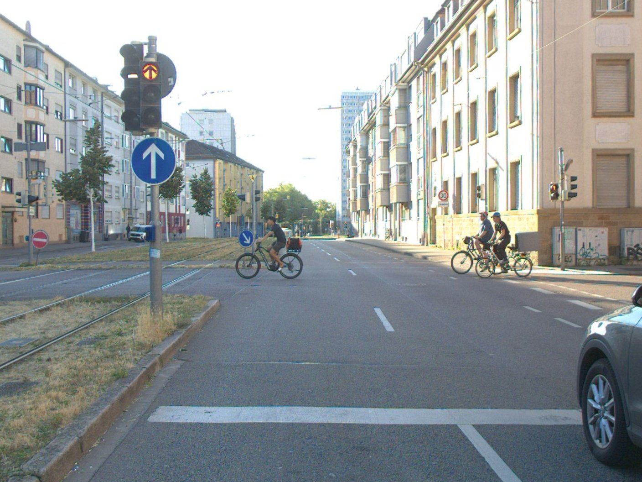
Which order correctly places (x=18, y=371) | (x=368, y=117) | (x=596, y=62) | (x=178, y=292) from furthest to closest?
(x=368, y=117), (x=596, y=62), (x=178, y=292), (x=18, y=371)

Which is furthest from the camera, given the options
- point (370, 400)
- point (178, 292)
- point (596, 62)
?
point (596, 62)

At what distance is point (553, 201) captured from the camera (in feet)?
90.7

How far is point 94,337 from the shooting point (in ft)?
31.1

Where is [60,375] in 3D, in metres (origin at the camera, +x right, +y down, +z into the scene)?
(-2.40, 1.18, 6.74)

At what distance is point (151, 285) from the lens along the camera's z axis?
59.2 feet

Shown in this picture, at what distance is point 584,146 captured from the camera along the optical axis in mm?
27666

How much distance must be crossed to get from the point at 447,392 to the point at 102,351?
388 cm

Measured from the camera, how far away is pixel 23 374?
718cm

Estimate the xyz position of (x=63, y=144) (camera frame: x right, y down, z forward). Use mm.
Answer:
(-23015, -8154, 65192)

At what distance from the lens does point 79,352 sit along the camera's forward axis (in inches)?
332

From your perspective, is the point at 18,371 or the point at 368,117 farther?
the point at 368,117

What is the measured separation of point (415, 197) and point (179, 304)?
41185mm

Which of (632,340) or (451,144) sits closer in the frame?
(632,340)

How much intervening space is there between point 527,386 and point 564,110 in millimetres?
22230

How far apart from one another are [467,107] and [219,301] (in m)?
27.2

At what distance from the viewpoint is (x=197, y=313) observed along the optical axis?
37.8 ft

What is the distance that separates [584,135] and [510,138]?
3.95 meters

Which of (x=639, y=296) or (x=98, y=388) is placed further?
(x=98, y=388)

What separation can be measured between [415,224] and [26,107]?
101 ft

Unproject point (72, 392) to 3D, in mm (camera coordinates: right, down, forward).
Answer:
(-2094, 1213, 6167)

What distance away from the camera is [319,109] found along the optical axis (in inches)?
1762

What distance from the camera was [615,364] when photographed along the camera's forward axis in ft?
16.3
